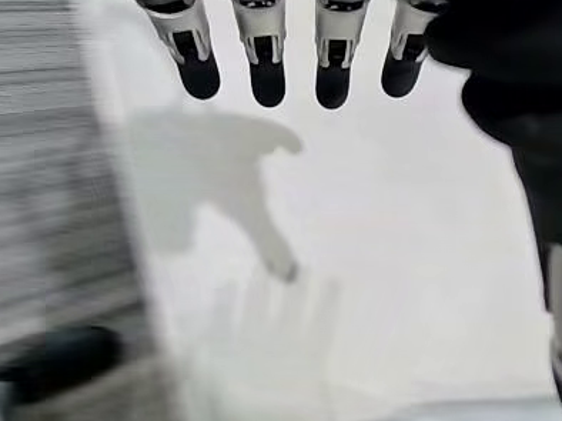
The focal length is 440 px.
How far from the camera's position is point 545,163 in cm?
5.8

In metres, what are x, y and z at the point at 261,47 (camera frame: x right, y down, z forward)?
(-0.007, -0.060, 0.165)

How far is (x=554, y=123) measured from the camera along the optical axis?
5.3 cm

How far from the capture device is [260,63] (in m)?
0.173

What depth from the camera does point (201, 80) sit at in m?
0.167

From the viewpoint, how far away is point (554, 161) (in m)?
0.057

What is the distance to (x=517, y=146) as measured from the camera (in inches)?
2.36

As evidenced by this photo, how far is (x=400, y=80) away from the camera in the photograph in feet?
0.531

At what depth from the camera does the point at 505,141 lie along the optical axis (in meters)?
0.061

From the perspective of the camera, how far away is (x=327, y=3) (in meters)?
0.139
